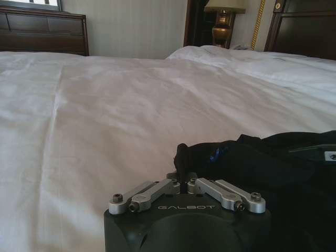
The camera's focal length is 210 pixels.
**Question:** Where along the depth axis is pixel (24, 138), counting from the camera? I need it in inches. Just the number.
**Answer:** 13.0

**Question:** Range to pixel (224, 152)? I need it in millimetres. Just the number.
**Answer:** 266

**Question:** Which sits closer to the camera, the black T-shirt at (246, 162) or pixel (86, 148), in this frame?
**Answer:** black T-shirt at (246, 162)

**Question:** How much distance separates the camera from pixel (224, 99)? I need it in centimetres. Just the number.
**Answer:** 60.0

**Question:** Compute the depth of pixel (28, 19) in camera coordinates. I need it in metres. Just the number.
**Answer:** 2.146

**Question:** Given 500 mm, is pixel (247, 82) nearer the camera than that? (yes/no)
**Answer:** No

